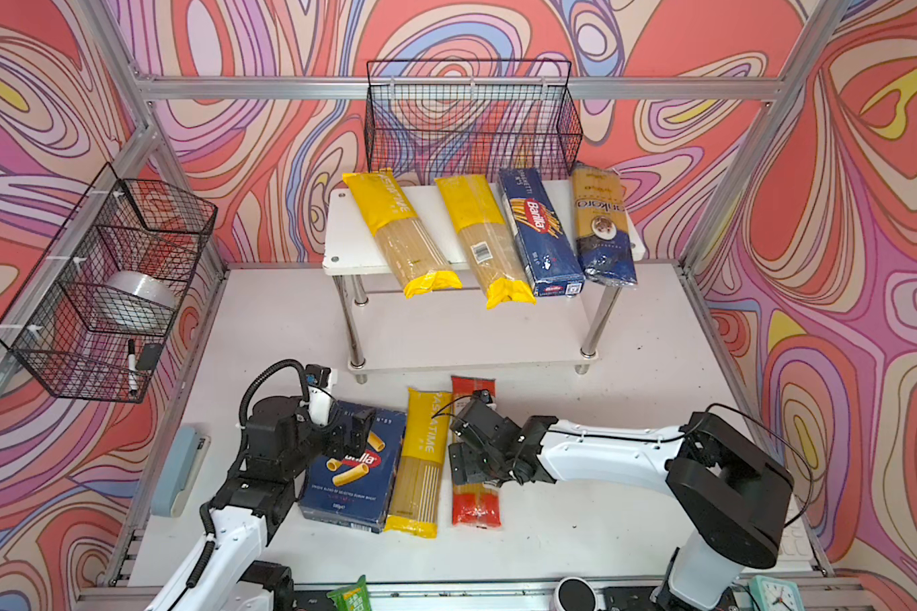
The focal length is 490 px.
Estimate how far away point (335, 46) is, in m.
0.888
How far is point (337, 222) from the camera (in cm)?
82.3
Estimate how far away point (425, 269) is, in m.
0.701
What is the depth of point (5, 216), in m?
0.647
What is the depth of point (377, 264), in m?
0.752
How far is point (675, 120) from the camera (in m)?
1.007
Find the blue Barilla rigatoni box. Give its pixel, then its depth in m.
(356, 491), 0.808 m
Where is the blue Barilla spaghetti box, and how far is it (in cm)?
(555, 273), 69.3 cm
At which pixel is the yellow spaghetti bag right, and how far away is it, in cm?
(490, 250), 72.4 cm
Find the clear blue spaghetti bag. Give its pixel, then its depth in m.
(602, 234), 0.755 m
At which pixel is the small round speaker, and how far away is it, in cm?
(574, 599), 71.8 cm
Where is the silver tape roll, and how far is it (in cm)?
(133, 301), 70.6 cm
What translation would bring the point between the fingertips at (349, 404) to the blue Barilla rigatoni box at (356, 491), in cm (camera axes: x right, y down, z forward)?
1.7, 13.5, -3.7
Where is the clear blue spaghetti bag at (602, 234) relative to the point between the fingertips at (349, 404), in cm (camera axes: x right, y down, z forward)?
40.3, -27.8, -8.9
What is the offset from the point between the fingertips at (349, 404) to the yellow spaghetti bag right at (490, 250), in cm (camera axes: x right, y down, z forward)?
22.7, -25.0, -12.1
